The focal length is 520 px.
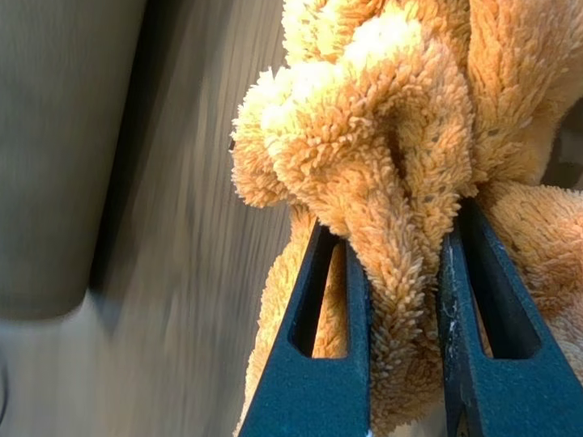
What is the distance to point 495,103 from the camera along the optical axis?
0.090 metres

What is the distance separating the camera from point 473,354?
0.076 m

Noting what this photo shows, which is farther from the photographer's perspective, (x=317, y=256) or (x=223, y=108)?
(x=223, y=108)

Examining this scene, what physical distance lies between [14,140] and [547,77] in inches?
13.70

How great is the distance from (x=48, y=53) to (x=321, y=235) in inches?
11.21

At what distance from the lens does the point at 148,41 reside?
385 mm

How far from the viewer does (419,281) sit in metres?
0.095

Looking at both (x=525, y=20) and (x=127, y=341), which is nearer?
(x=525, y=20)

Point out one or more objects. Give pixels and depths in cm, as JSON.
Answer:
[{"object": "cloth", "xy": [433, 84], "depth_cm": 8.5}]

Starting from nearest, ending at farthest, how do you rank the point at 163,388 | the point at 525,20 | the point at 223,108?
the point at 525,20
the point at 223,108
the point at 163,388

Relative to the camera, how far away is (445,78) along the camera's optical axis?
8.6 centimetres

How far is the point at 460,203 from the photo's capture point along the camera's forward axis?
10.2cm

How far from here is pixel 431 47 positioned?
8.5 cm

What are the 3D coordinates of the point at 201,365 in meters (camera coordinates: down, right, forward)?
(0.097, -0.059, 0.355)

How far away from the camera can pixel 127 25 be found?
341 millimetres

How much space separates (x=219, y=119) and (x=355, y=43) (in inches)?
9.18

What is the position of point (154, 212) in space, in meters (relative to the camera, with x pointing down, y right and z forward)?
(-0.005, -0.100, 0.399)

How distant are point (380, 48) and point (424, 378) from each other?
66 mm
